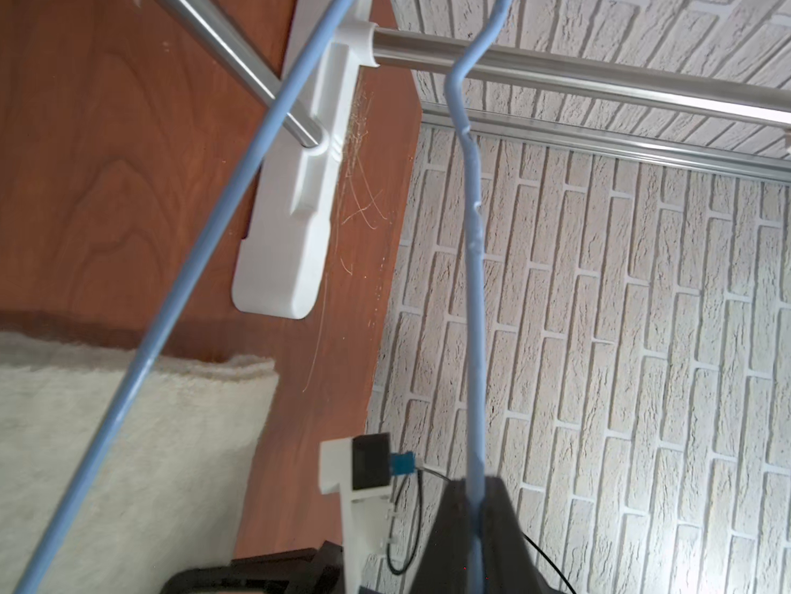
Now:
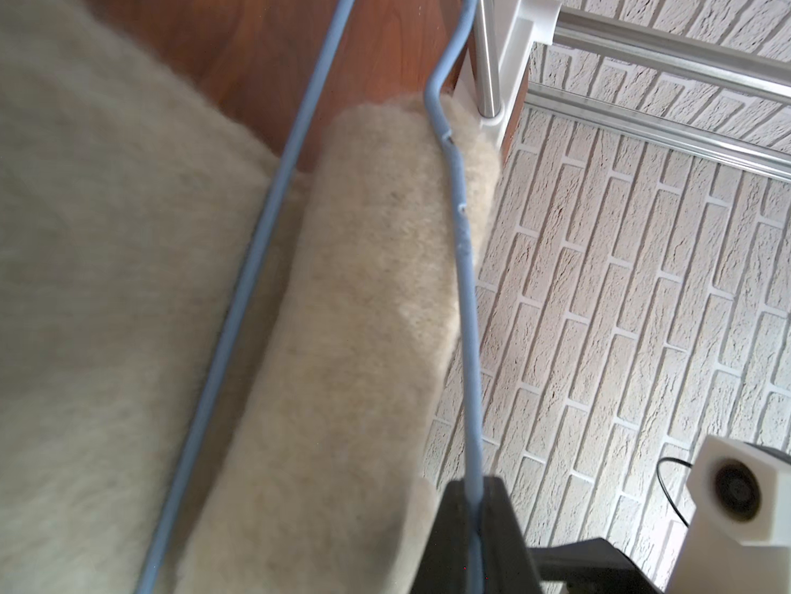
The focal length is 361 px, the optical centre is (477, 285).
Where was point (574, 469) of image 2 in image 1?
[523, 481]
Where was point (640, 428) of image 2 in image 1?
[581, 427]
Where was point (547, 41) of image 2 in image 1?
[371, 64]
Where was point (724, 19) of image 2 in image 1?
[581, 25]
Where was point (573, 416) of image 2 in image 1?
[515, 427]
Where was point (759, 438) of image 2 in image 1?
[692, 416]
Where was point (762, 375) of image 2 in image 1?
[686, 354]
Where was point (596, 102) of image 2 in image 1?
[494, 115]
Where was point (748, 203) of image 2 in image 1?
[648, 193]
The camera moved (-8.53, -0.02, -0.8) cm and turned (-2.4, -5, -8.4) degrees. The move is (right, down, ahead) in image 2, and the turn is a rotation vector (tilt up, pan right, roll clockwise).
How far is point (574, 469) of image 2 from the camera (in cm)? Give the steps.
Same point in image 1: (523, 481)
Lens distortion: small, but non-square pixels can throw off triangulation
Estimated depth ≈ 66.0 cm
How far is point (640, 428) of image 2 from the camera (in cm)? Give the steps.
Same point in image 1: (581, 427)
Lens distortion: small, but non-square pixels can throw off triangulation
Estimated depth ≈ 65.3 cm
